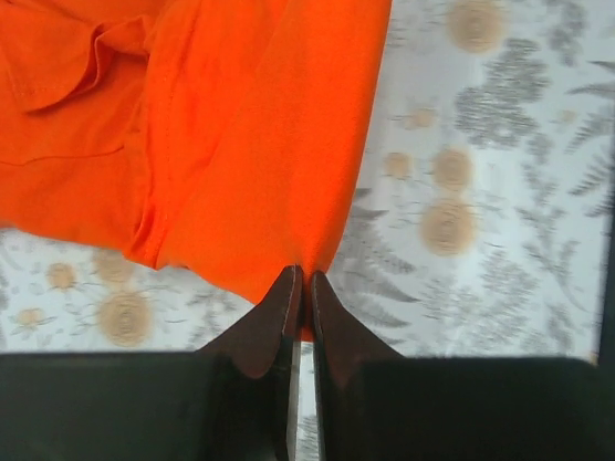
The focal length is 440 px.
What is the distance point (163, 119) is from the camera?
278mm

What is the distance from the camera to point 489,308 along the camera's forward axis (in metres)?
0.306

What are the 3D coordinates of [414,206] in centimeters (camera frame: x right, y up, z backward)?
(7.5, 1.7, -30.6)

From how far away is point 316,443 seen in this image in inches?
12.05

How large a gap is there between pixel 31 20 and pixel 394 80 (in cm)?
25.3

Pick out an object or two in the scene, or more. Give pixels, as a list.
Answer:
- orange-red t-shirt (239, 124)

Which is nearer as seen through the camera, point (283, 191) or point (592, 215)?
point (283, 191)

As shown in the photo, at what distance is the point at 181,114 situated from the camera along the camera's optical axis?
277 mm

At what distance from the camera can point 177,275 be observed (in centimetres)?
30.7

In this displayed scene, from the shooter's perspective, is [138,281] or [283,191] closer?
[283,191]

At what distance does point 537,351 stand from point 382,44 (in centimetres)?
25.6

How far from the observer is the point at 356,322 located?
9.7cm

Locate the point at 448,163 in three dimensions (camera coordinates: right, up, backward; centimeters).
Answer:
(10.0, 4.8, -30.6)

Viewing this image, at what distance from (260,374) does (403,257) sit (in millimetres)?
253

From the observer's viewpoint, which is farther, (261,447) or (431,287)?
(431,287)

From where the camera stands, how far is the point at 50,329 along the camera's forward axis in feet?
1.011

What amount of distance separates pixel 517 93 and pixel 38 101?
33.3cm

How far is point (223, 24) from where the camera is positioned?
273 mm
